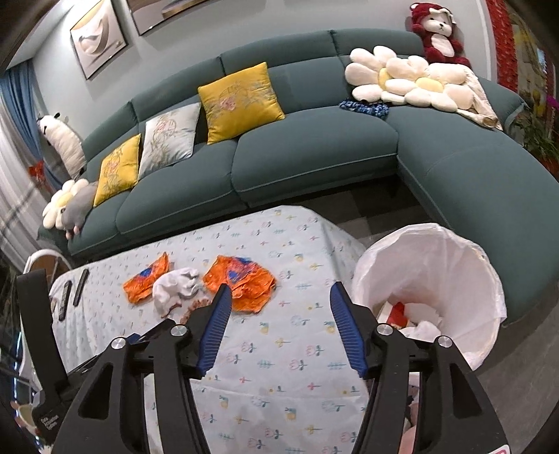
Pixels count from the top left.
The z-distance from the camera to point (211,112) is 100.5 centimeters.
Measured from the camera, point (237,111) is 96.3 centimeters away.
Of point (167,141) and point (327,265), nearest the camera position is point (327,265).
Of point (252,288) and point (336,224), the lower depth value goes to point (252,288).
